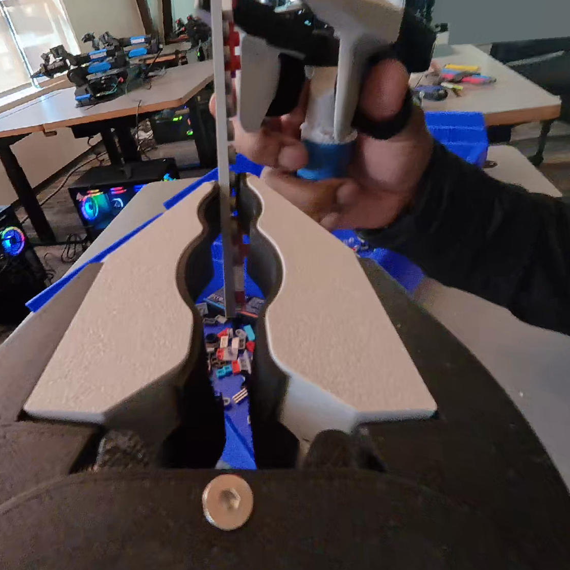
am i right that the point at (213,216) is further from camera than the point at (94,112)
No

Is the point at (449,89) in front of the point at (23,295), as seen from the camera?
Yes

Depth to the point at (491,138), please. Give it in centimeters.
About 109.3 cm

Tell me the distance between the point at (179,348) and the point at (23,295). Give it in centimeters.
About 206.7 cm

Say the depth of the point at (179,348). Give it in centimeters.
About 7.5 cm

What's the range from the camera to the point at (436,131) in centimeters?
About 72.0 cm

Say how far the point at (449,89) is from the point at (213,216). Give it in centimeters.
About 124.7 cm

